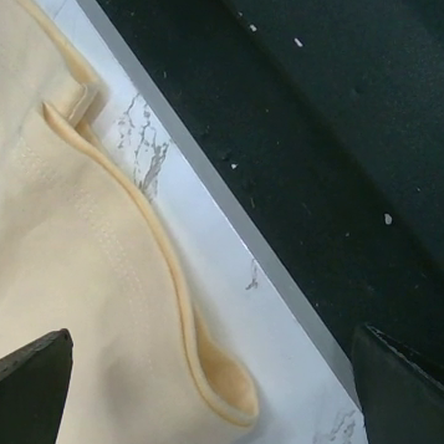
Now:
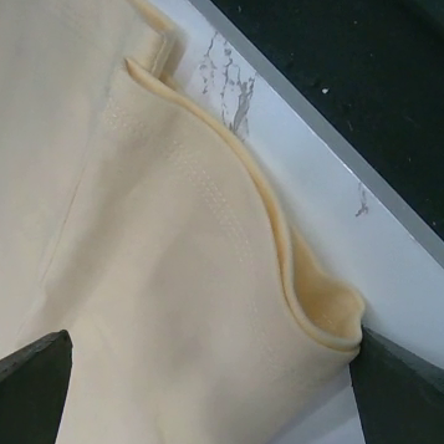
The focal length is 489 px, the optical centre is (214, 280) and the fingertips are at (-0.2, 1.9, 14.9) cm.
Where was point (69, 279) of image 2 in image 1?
out of view
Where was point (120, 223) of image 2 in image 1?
[15, 259]
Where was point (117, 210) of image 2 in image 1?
[14, 247]
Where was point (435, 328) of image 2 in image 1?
[306, 405]
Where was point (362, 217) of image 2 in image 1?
[251, 291]
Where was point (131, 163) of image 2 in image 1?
[35, 203]
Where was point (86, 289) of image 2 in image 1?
out of view
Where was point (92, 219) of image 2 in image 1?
out of view
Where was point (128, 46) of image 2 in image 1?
[48, 91]
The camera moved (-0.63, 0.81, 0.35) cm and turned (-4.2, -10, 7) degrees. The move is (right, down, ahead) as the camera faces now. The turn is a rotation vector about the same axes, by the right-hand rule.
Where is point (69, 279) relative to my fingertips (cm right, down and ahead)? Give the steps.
Same point in image 1: out of view, so can't triangulate
Depth by eye ≈ 21.9 cm
Right of the camera = (x − centre x) × depth / focal length = (69 − 214) × 21.9 / 489 = -6.5 cm
Down from the camera = (y − centre y) × depth / focal length = (279 − 280) × 21.9 / 489 = 0.0 cm
From the fingertips = (right, down, depth) − fingertips = (-6.5, 0.0, 21.9) − (-0.2, 1.9, 14.9) = (-6.3, -1.9, 7.0) cm
Would the fingertips close on that exact spot? no
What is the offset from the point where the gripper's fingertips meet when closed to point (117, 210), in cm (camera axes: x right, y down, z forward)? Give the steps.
Same point in image 1: (14, 247)
Lens distortion: small
With the camera's turn undone = (14, 247) rotated by (4.2, 10, -7) degrees = (102, 232)
Shift in y = 232 − 210 = 22 px
Pixels from centre = 232 − 280 = -48 px
Depth = (focal length × move down − pixels from centre × move ahead) / shift = (489 × 0.81 − (-48) × 0.35) / 22 = (396.09 − (-16.8)) / 22 = 412.89 / 22 = 18.8 cm
Right of the camera = (x − centre x) × depth / focal length = (117 − 214) × 18.8 / 489 = -3.7 cm
Down from the camera = (y − centre y) × depth / focal length = (210 − 280) × 18.8 / 489 = -2.7 cm
From the fingertips = (right, down, depth) − fingertips = (-3.7, -2.7, 18.8) − (-0.2, 1.9, 14.9) = (-3.5, -4.6, 3.9) cm
Would the fingertips close on that exact spot? no
